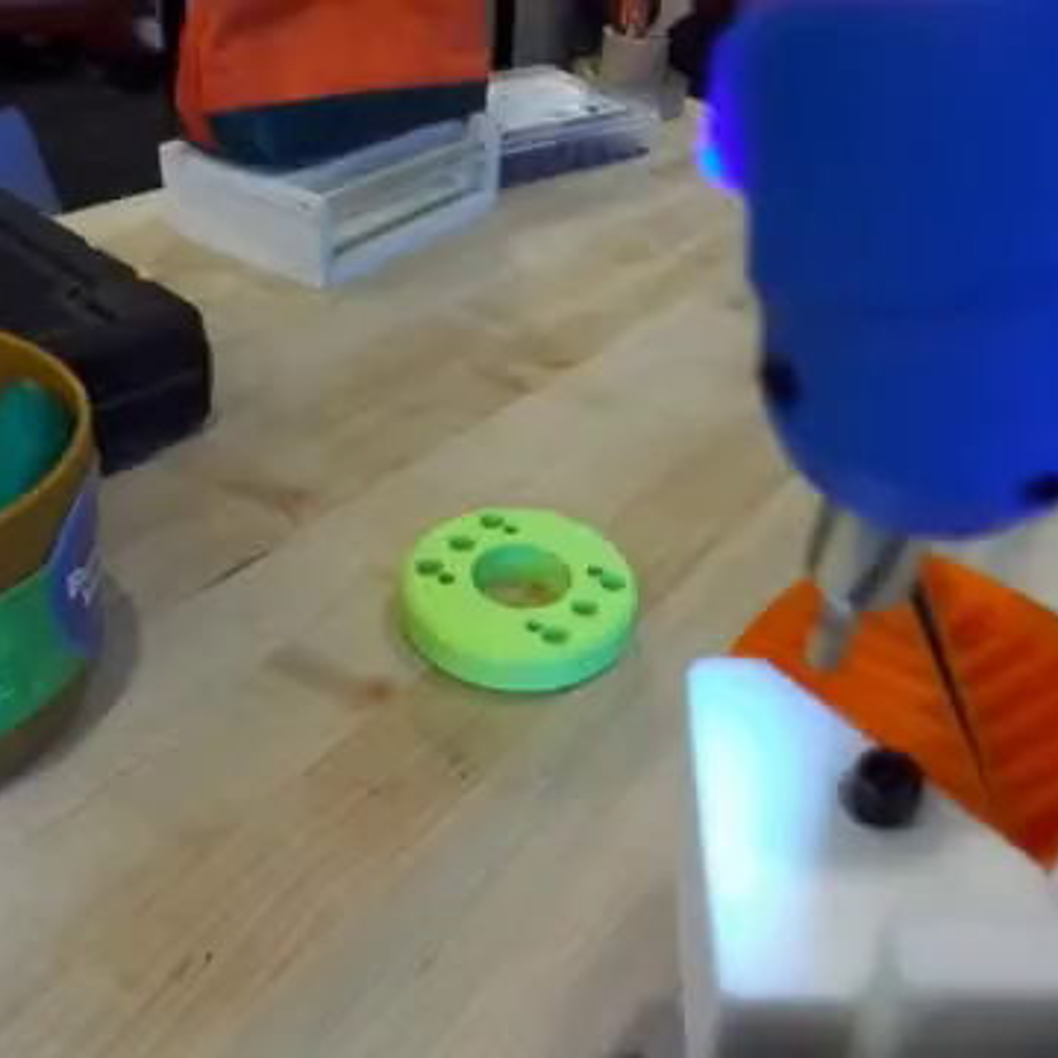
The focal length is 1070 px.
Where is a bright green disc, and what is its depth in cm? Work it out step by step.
Location: (515, 577)
Endpoints: (401, 599), (636, 599)
Size in the image = 636 - 401 = 235 px
True size ≈ 8.7 cm
Distance = focal length × true size / size in the image = 1070 × 8.7 / 235 = 39.6 cm
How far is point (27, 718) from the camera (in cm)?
31.2
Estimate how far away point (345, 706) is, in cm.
36.7
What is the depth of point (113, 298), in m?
0.439
